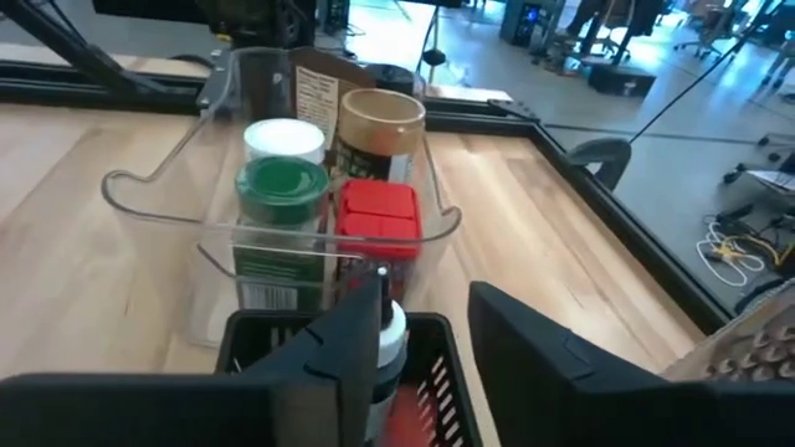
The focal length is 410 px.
Laterally, the white cap at [286, 137] lies away from the gripper tips by 7.2 cm to the left.
The vertical component of the white cap at [286, 137]'s offset from the gripper axis, in the wrist image, is 2.2 cm up.
Measured along the approach axis, the fingertips are short of the white cap at [286, 137] by 13.7 cm.
